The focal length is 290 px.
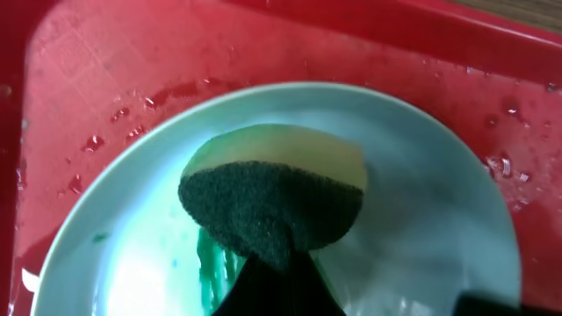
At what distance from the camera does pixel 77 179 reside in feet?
0.347

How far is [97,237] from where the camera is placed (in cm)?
10.3

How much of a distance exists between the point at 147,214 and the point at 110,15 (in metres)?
0.073

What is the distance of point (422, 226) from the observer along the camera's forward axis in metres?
0.127

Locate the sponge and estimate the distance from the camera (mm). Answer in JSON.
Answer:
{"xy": [273, 206], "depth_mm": 82}

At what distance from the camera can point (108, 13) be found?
0.099 meters

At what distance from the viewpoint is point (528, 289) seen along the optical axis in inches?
5.85

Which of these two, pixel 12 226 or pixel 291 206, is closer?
pixel 291 206

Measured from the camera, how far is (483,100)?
0.420 feet

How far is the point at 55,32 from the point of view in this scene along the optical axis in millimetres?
97

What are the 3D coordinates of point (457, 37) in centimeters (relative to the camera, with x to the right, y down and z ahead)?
(7.0, -4.8, 11.2)

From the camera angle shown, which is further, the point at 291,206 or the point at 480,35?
the point at 480,35

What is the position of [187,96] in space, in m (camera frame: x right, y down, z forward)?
(-0.036, -0.024, 0.108)

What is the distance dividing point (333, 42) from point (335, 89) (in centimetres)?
2.1

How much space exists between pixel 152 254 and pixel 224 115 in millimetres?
62

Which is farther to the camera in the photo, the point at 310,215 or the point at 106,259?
the point at 106,259

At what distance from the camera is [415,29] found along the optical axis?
0.362ft

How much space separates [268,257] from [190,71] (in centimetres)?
7.3
